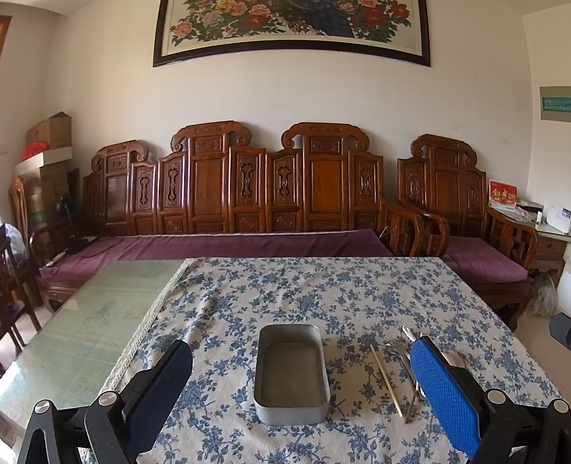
[INFO] the spot at (352, 198) distance to camera: 157 centimetres.
[INFO] deeper object, the spot at (392, 216) vs the spot at (382, 141): The spot at (382, 141).
[INFO] the spot at (117, 240) depth: 153 centimetres.
